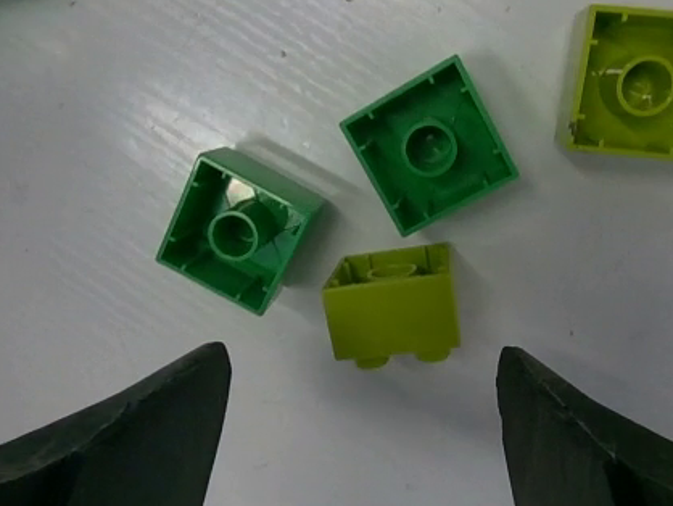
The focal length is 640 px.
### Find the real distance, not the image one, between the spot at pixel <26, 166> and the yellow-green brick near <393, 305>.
11.7 centimeters

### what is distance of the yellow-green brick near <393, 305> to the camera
15.2 centimeters

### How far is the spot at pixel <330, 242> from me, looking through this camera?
18.0 centimeters

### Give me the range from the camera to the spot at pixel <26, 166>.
19.1 centimeters

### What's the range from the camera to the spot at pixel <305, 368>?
19.3 centimeters

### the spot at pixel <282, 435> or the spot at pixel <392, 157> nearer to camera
The spot at pixel <392, 157>

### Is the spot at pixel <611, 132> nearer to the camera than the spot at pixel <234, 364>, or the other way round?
The spot at pixel <611, 132>

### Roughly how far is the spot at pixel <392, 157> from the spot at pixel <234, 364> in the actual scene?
8.4 centimeters

